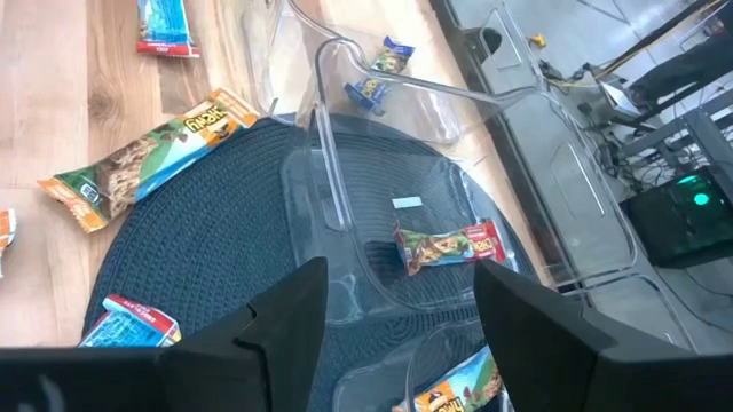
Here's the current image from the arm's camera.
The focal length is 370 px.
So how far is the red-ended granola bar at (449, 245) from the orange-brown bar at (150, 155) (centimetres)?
22.6 centimeters

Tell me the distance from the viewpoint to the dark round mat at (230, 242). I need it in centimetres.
25.0 centimeters

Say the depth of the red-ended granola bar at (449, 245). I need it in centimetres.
30.6 centimeters

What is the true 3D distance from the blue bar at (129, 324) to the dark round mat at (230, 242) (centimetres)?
7.7 centimeters

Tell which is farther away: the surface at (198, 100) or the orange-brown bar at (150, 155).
The surface at (198, 100)

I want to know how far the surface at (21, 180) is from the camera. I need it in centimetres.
20.9 centimeters

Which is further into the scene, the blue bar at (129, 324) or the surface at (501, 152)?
The surface at (501, 152)

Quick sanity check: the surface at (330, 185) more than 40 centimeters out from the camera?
No

